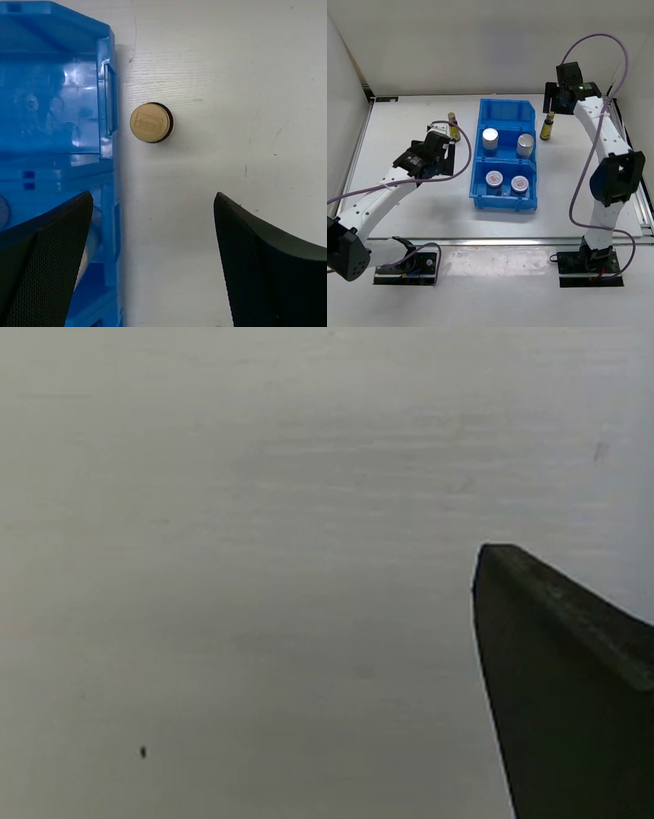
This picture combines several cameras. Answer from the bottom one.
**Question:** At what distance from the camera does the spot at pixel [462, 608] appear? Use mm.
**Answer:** approx. 305 mm

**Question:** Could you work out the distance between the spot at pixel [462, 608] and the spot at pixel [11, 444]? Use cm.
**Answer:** approx. 16 cm

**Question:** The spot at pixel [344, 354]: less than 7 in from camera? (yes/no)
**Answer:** no

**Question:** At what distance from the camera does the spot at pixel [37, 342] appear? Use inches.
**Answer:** approx. 12 in

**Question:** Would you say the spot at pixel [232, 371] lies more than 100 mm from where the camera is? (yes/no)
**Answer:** yes

